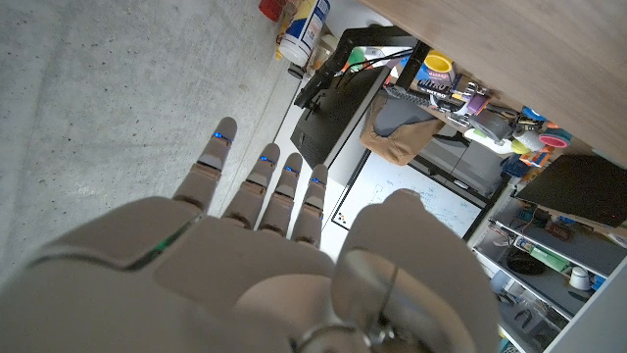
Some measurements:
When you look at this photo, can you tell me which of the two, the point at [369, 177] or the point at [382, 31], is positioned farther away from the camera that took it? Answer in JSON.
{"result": "point at [369, 177]"}
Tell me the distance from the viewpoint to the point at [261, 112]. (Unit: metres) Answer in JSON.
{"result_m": 1.43}
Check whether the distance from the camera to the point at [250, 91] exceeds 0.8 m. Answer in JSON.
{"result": true}
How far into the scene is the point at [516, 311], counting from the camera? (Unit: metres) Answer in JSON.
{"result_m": 1.72}
